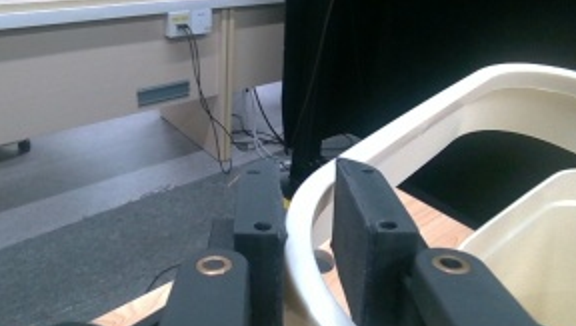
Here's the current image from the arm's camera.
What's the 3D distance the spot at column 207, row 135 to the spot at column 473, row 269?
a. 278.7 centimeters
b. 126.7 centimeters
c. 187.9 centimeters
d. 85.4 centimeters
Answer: c.
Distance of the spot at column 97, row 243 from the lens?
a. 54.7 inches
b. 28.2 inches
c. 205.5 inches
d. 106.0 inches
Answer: a.
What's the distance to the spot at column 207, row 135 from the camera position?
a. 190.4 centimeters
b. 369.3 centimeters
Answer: a.
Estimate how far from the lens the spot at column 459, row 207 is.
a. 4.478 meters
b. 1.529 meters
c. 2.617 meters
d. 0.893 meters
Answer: b.
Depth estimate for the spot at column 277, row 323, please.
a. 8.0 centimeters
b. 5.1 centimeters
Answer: a.
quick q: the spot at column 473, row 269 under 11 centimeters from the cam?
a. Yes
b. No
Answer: a.
